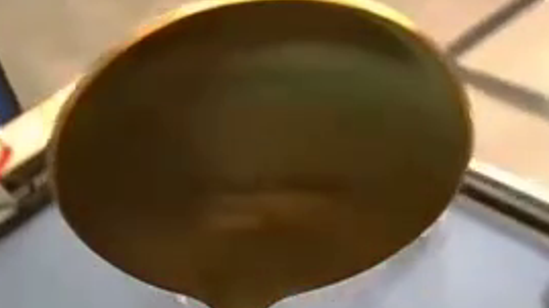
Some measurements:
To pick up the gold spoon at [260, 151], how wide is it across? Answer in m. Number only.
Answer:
0.058
